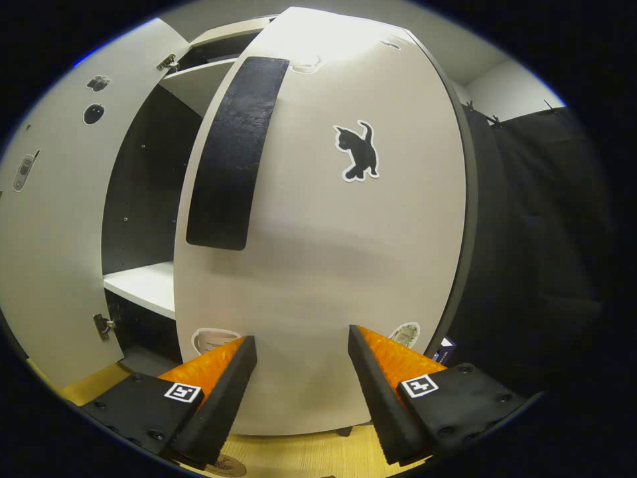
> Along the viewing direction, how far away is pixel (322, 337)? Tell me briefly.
Pixel (322, 337) is at a depth of 157 mm.
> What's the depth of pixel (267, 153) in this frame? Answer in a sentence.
The estimated depth of pixel (267, 153) from the camera is 136 mm.
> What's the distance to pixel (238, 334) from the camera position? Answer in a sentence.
In this image, the depth of pixel (238, 334) is roughly 143 mm.
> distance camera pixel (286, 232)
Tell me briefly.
Along the camera's viewing axis, pixel (286, 232) is 144 mm out.
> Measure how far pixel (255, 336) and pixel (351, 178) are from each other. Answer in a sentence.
The vector from pixel (255, 336) to pixel (351, 178) has a length of 156 mm.
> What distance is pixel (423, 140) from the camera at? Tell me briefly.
The image puts pixel (423, 140) at a depth of 159 mm.
